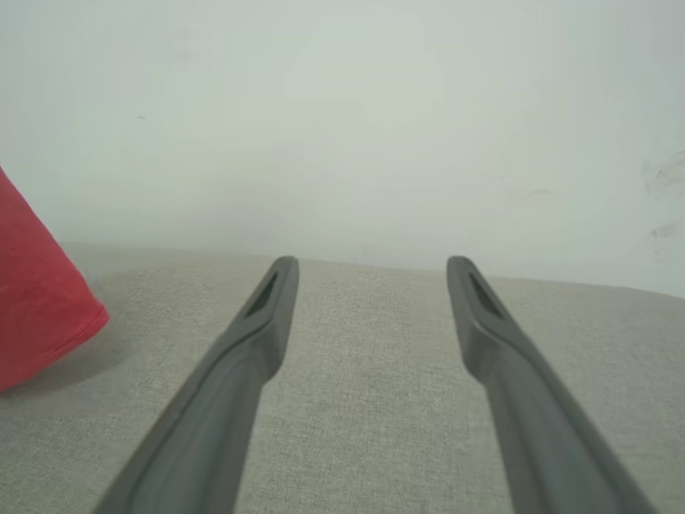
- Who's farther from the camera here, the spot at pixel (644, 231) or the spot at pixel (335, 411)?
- The spot at pixel (644, 231) sits farther back.
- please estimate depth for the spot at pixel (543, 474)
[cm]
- That's 5.6 cm.
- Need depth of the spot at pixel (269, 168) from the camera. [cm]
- Around 62.0 cm.
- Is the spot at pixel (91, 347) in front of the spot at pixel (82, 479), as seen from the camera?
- No.
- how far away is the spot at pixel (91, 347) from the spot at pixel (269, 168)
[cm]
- Roughly 37.2 cm.
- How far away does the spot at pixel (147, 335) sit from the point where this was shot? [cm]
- 35.6 cm, roughly.
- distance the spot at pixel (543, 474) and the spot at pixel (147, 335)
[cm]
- It's about 36.9 cm.
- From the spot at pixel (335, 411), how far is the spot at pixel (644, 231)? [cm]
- Just about 56.8 cm.
